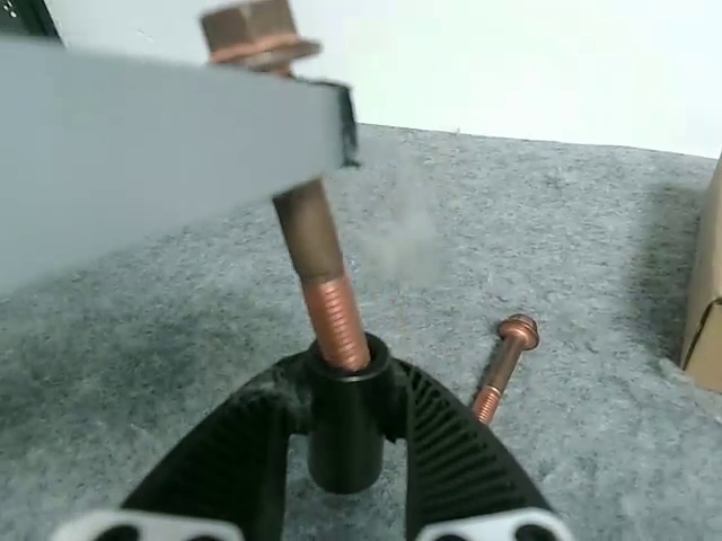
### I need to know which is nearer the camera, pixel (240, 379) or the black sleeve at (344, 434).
the black sleeve at (344, 434)

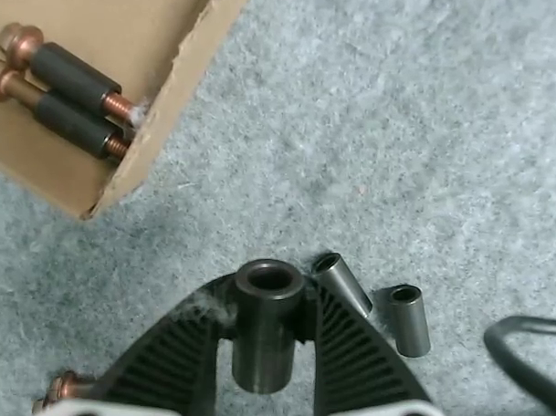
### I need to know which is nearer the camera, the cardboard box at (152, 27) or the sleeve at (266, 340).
the sleeve

